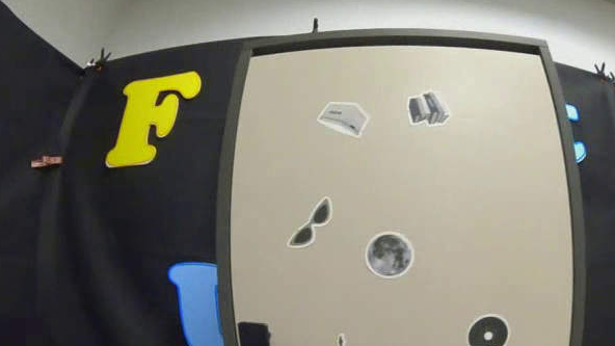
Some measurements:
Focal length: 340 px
Which one's further back, the point at 182,250 or the point at 353,342?
A) the point at 353,342
B) the point at 182,250
Answer: B
dist the point at 449,181 to the point at 312,233?
A) 108 millimetres
B) 44 millimetres
C) 29 millimetres
D) 69 millimetres
Answer: A
Tell me how far into the scene the point at 468,188 sits, measured from the camera.
A) 225 millimetres
B) 411 millimetres
C) 67 millimetres
D) 123 millimetres
Answer: A
the depth at the point at 449,181?
A) 968 millimetres
B) 229 millimetres
C) 471 millimetres
Answer: B
